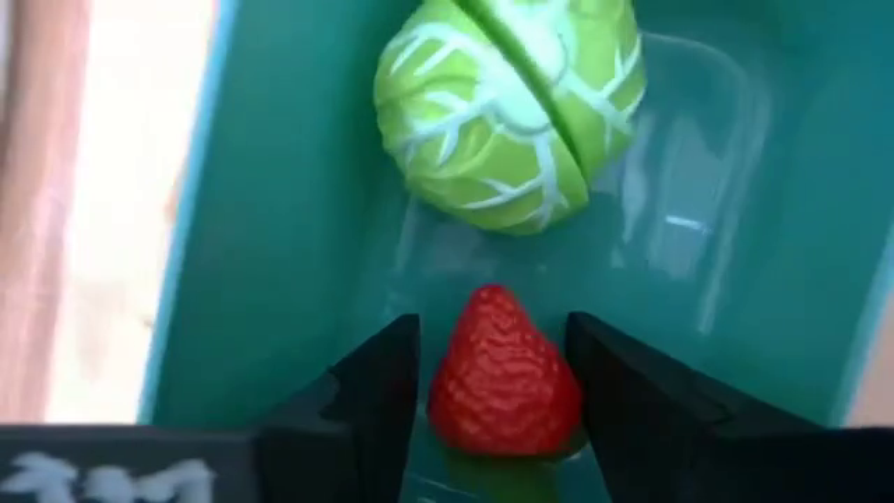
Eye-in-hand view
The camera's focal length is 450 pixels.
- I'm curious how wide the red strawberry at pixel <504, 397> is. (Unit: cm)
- Around 3 cm
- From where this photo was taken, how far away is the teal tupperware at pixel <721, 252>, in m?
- Around 0.10 m
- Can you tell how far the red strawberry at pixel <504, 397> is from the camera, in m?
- Around 0.09 m
